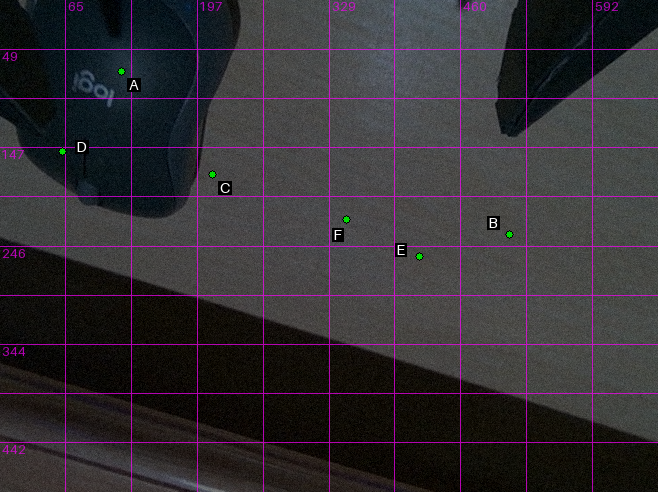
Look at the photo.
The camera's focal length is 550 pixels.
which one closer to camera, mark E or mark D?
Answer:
Mark D is closer to the camera.
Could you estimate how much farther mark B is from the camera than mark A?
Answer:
Depth difference is 2.3 inches.
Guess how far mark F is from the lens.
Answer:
Maybe 8.2 inches.
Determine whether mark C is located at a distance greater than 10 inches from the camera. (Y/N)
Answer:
N.
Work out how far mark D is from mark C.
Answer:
About 2.1 inches, straight-line.
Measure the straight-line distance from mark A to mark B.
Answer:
Straight line: 5.5 inches.
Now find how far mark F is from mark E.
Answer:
Close to 1.3 inches.
